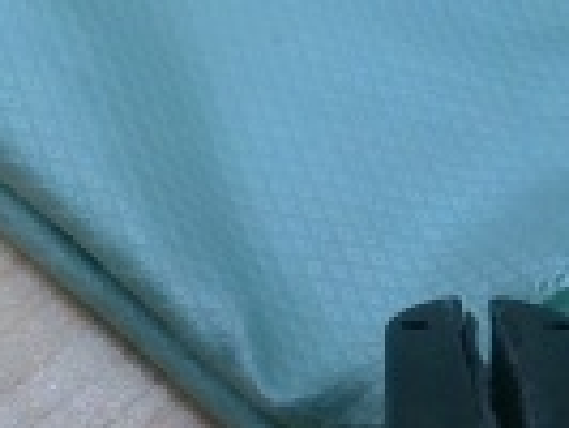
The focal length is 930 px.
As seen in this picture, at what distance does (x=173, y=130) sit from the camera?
14.0cm

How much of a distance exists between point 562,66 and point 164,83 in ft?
0.213

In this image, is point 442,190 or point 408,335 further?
point 442,190

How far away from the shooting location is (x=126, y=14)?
0.151 metres

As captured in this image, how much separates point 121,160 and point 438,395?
68mm

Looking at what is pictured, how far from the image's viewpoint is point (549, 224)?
123 millimetres

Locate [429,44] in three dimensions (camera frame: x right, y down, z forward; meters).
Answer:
(0.024, -0.027, 0.155)

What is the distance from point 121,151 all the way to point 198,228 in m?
0.016

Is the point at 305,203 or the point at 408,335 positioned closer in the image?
the point at 408,335

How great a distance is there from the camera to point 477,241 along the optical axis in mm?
122

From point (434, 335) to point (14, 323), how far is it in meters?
0.059

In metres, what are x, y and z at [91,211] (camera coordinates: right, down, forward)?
(-0.025, 0.000, 0.128)

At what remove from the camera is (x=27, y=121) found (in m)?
0.135

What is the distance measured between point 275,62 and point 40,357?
0.059 m

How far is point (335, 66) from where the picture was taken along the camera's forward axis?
0.495ft

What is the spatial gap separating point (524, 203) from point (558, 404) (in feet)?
0.183

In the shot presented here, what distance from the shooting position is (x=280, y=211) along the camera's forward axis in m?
0.134

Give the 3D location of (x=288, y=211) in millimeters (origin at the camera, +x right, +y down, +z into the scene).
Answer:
(1, 0, 134)

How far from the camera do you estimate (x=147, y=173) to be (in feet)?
0.441

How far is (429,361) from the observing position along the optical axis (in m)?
0.089
